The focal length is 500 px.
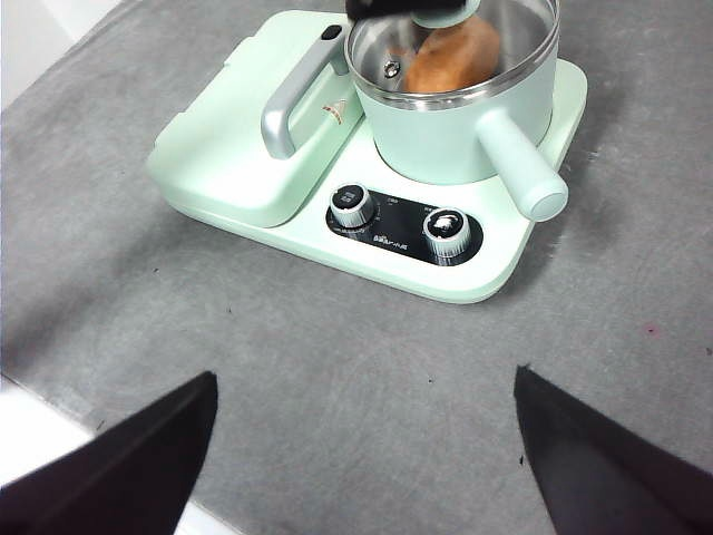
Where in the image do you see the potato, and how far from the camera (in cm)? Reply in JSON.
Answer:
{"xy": [451, 57], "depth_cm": 36.9}

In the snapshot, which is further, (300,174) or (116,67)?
(116,67)

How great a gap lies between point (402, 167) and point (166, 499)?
35.3 cm

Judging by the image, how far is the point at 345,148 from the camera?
46.7 cm

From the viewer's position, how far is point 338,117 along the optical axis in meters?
0.454

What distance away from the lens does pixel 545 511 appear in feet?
1.054

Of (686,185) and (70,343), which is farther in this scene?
(70,343)

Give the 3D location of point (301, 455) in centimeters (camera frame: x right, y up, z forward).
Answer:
(-4.8, -14.3, 38.0)

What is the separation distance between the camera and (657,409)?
1.101 ft

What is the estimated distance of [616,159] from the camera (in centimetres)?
45.1

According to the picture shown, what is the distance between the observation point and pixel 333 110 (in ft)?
1.487

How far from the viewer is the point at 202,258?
517mm

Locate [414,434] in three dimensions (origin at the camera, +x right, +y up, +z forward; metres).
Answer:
(0.036, -0.123, 0.367)

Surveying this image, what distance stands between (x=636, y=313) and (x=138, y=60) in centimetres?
76.1

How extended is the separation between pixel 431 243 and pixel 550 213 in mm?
89

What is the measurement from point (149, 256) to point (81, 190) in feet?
0.586

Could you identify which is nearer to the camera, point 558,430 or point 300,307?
point 558,430

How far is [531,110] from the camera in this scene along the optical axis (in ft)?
1.219
